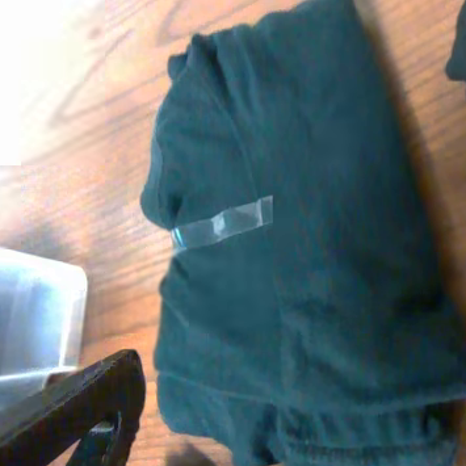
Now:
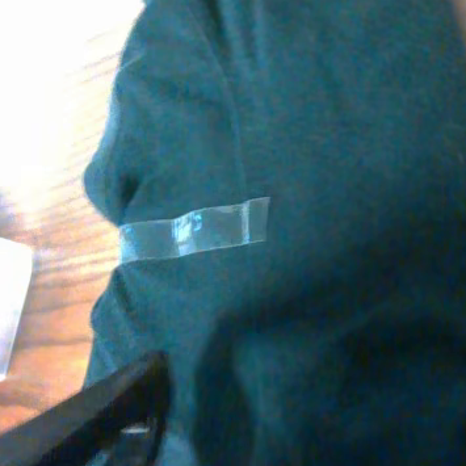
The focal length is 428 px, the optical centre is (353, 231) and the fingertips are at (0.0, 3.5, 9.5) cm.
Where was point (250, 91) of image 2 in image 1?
[251, 130]
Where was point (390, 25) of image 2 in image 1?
[337, 82]
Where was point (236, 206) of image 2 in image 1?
[252, 204]
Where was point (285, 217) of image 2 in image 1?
[284, 206]
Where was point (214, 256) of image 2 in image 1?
[242, 237]
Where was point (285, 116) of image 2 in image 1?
[276, 144]
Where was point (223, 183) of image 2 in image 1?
[241, 190]
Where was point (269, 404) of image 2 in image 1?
[288, 314]
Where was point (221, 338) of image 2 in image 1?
[253, 284]
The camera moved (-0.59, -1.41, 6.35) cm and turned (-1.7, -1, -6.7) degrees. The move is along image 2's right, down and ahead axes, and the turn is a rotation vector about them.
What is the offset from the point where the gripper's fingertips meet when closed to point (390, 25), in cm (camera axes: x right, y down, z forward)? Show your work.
Match in image 1: (337, 82)
Lens distortion: small
Corrected for the turn = (337, 82) rotated by (1.7, 1, 6.7) degrees = (363, 67)
Shift in y = 67 - 25 = 42 px
Pixels from centre = 67 - 231 = -164 px
Depth = (focal length × move down - pixels from centre × move ahead) / shift = (428 × (-1.41) - (-164) × 6.35) / 42 = (-603.48 - (-1041.4)) / 42 = 437.92 / 42 = 10.4 cm
Right of the camera = (x - centre x) × depth / focal length = (390 - 353) × 10.4 / 428 = 0.9 cm
Down from the camera = (y - centre y) × depth / focal length = (25 - 231) × 10.4 / 428 = -5.0 cm
From the fingertips = (right, down, depth) - fingertips = (0.9, -5.0, 10.4) - (0.0, 3.5, 9.5) = (0.9, -8.5, 0.9) cm
Is that point where the fingertips would close? no
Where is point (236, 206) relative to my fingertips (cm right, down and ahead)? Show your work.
Match in image 1: (252, 204)
Lens distortion: small
Corrected for the turn = (252, 204) rotated by (1.7, 1, 6.7) degrees = (264, 180)
Shift in x = 264 - 236 = 28 px
Pixels from centre = 264 - 353 = -89 px
Depth = (focal length × move right - pixels from centre × move ahead) / shift = (428 × (-0.59) - (-89) × 6.35) / 28 = (-252.52 - (-565.15)) / 28 = 312.63 / 28 = 11.2 cm
Right of the camera = (x - centre x) × depth / focal length = (236 - 353) × 11.2 / 428 = -3.1 cm
Down from the camera = (y - centre y) × depth / focal length = (206 - 231) × 11.2 / 428 = -0.7 cm
From the fingertips = (right, down, depth) - fingertips = (-3.1, -0.7, 11.2) - (0.0, 3.5, 9.5) = (-3.1, -4.2, 1.7) cm
Is that point where the fingertips would close? no
